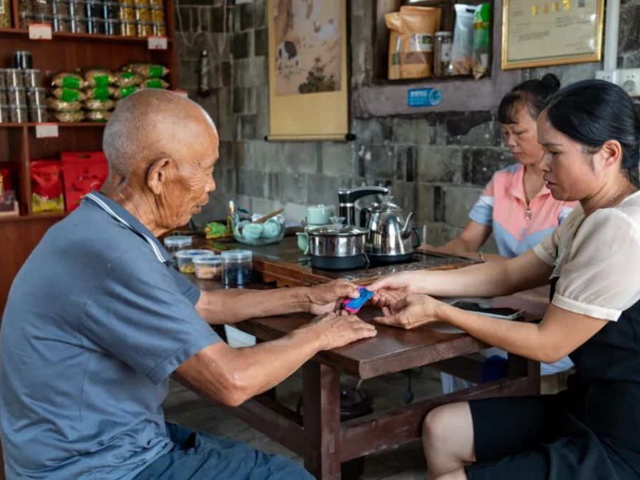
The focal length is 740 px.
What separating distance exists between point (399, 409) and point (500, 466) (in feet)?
1.25

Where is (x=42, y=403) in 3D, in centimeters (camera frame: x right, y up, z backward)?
(-54, -32, -146)

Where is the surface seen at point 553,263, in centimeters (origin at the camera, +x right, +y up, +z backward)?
(69, -7, -218)

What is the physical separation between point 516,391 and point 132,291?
4.62 ft

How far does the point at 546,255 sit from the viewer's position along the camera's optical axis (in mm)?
2188

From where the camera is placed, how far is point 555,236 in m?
2.14

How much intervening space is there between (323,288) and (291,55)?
337 cm

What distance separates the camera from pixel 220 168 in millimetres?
6162

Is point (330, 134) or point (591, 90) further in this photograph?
point (330, 134)

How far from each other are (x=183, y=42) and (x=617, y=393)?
5.00 m

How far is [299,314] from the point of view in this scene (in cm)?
213

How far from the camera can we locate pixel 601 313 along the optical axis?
5.43 ft

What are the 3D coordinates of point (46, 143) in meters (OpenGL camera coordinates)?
(-1.83, 0.65, -4.99)

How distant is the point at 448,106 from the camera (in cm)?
386

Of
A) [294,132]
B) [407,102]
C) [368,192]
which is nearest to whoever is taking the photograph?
[368,192]

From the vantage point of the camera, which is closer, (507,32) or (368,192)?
(368,192)

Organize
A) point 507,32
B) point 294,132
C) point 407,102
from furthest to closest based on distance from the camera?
point 294,132, point 407,102, point 507,32

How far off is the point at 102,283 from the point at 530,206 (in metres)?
1.96

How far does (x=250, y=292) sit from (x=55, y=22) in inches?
129

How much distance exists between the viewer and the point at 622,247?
5.35ft

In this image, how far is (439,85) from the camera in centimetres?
389

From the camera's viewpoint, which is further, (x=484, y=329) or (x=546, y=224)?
(x=546, y=224)

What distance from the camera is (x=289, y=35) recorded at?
5165mm
